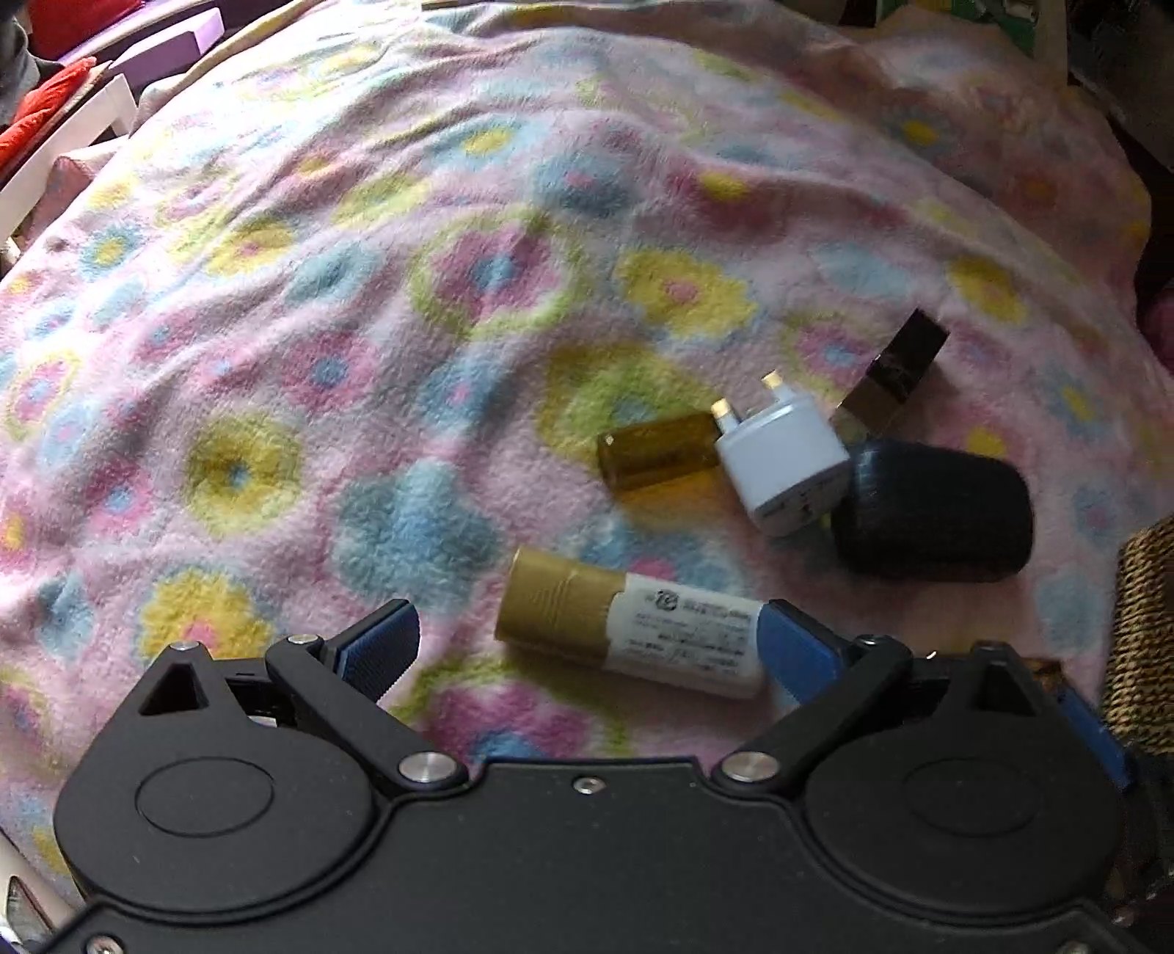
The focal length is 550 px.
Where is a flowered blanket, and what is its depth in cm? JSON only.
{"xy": [367, 330], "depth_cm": 20.3}
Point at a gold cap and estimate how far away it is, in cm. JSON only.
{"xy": [557, 601], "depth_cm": 15.1}
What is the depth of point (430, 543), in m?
0.171
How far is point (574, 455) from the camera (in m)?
0.189
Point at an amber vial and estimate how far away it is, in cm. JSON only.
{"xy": [653, 455], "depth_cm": 18.1}
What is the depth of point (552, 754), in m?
0.150
